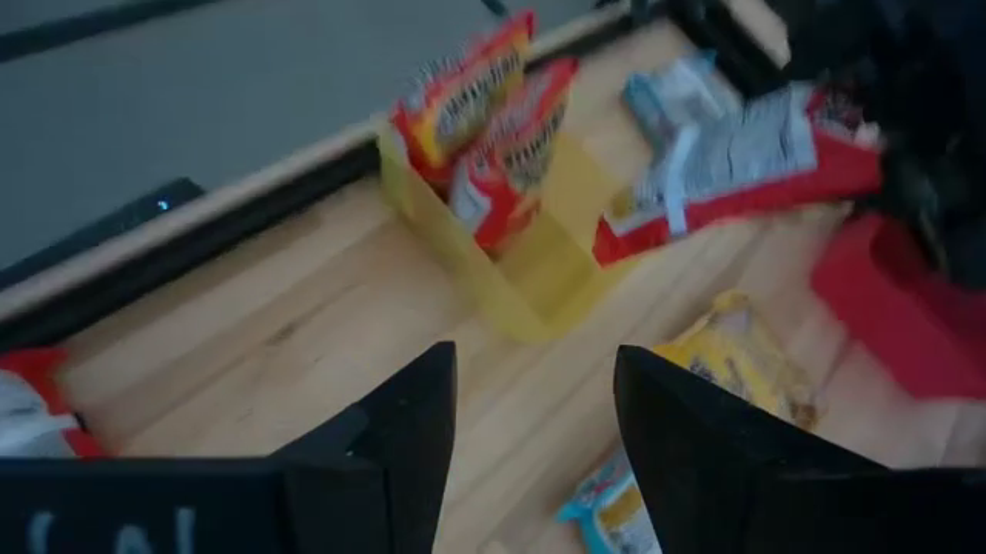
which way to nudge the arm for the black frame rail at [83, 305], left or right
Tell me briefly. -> Left for the black frame rail at [83, 305].
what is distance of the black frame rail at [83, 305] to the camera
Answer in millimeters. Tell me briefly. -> Somewhere near 272mm.
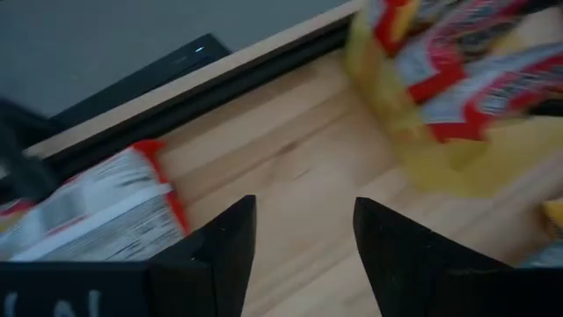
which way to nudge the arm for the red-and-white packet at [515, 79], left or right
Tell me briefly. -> Right for the red-and-white packet at [515, 79].
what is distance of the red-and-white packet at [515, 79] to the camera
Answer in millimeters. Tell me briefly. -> Somewhere near 188mm.
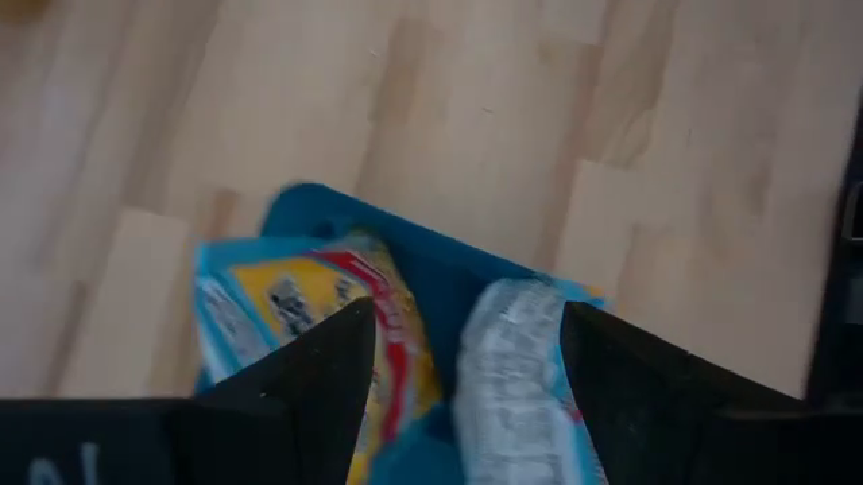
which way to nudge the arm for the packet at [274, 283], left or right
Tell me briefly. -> Left for the packet at [274, 283].
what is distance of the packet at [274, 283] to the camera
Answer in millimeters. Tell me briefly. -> Somewhere near 190mm.
